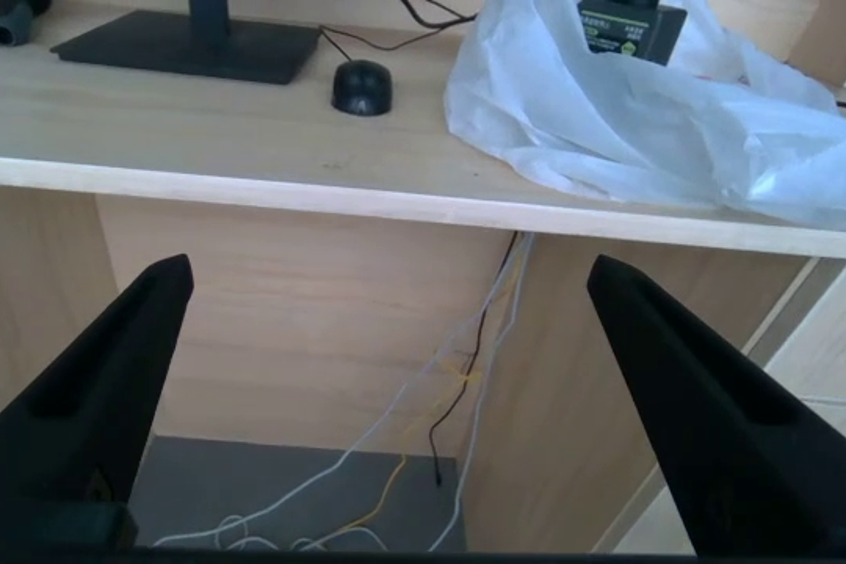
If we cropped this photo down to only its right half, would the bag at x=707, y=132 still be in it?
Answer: Yes.
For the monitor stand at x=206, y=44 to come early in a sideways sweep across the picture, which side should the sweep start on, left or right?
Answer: Left.
